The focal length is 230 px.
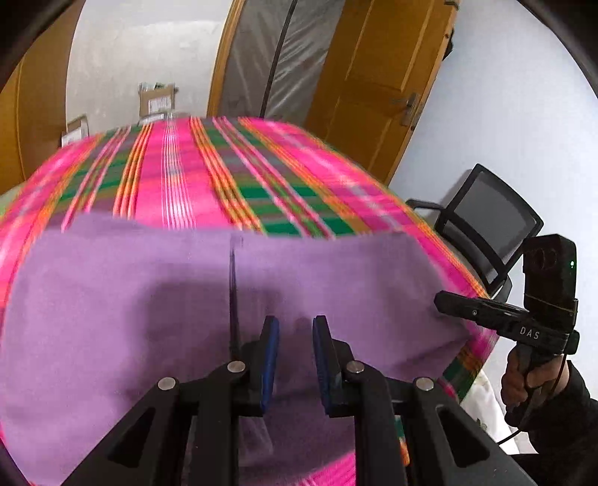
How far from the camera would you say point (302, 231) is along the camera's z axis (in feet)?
0.81

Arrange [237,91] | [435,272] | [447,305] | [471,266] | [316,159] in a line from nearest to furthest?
[447,305] → [435,272] → [316,159] → [471,266] → [237,91]

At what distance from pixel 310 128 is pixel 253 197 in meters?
1.66

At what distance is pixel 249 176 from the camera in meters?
0.31

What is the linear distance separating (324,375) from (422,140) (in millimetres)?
1320

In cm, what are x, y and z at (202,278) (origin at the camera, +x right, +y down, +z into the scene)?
(-6.0, 1.0, 13.7)

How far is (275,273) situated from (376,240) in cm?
12.3

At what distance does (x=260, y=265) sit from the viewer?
16.3 cm

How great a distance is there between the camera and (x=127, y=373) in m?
0.09

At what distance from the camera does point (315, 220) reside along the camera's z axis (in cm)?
27.1

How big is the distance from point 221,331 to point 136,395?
6.5 centimetres

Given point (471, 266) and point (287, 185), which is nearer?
point (287, 185)

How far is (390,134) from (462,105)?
452mm

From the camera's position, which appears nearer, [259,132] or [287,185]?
[287,185]

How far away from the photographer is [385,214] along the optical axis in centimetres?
33.6

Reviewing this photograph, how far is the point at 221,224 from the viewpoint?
0.22 metres

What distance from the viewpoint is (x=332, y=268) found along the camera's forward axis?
186 mm

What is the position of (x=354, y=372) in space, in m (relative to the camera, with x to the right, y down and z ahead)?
(0.021, 0.039, 0.073)

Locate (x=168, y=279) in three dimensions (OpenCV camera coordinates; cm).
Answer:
(-8.1, 1.1, 12.8)

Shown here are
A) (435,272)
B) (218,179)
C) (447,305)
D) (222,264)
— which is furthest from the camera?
(218,179)

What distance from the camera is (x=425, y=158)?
994 millimetres

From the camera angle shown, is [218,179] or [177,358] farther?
[218,179]

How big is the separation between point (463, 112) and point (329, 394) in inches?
51.52
